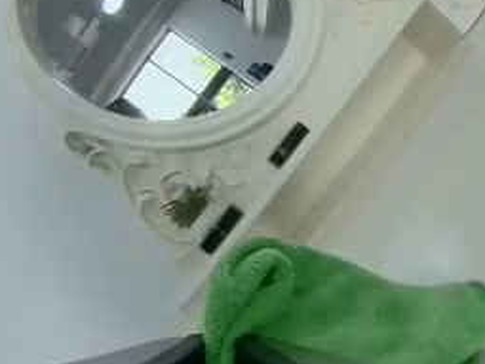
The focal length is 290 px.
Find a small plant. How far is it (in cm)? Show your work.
Position in the image: (193, 201)
Opposite edges: (171, 221), (207, 185)
Size in pixels = √((207 - 171)² + (221 - 185)²) = 51 px
Real size ≈ 7.5 cm
Depth = focal length × real size / size in pixels = 290 × 7.5 / 51 = 42.6 cm
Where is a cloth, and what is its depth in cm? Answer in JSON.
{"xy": [282, 292], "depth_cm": 10.8}
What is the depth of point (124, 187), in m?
0.48
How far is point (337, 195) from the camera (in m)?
0.39
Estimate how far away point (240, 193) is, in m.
0.47
